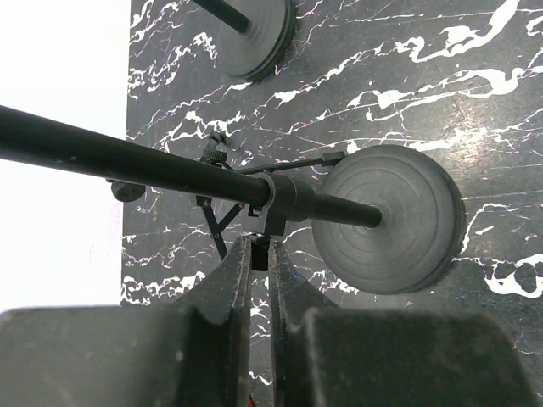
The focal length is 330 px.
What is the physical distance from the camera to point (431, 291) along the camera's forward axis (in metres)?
0.235

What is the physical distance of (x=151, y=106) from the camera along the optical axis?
52.2 cm

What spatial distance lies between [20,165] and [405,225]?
0.500m

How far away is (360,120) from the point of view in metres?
0.285

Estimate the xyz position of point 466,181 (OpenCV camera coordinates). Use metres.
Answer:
(0.139, -0.017, 0.227)

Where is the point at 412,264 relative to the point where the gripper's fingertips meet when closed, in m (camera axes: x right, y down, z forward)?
(0.105, 0.022, 0.082)

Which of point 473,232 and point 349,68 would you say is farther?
point 349,68

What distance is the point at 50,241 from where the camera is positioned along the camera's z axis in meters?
0.474

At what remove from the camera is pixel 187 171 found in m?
0.107

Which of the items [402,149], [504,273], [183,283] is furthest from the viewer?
[183,283]

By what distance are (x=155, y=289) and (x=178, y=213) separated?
0.116 metres

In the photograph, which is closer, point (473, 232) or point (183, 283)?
point (473, 232)

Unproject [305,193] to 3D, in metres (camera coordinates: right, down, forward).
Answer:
(0.018, -0.006, 0.152)

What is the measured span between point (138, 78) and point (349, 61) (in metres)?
0.402

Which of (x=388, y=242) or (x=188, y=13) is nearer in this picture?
(x=388, y=242)

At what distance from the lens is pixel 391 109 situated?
267mm

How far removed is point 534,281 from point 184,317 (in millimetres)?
237

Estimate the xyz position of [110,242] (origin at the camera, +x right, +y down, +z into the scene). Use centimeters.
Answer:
(-25.0, 5.8, 53.6)

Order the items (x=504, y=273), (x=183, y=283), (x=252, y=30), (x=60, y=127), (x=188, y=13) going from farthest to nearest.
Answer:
(x=188, y=13), (x=183, y=283), (x=252, y=30), (x=504, y=273), (x=60, y=127)

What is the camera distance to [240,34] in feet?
1.207

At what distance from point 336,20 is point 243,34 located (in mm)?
109

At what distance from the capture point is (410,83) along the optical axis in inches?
10.21

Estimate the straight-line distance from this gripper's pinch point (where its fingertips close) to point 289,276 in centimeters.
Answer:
5.2

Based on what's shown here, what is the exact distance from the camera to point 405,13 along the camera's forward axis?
0.875ft

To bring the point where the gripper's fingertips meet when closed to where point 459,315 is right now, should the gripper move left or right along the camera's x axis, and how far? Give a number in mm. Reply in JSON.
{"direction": "right", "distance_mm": 22}

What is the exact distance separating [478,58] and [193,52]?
0.359 metres

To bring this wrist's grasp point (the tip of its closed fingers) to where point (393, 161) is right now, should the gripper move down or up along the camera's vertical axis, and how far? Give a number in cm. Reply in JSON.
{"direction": "up", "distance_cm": 5.1}
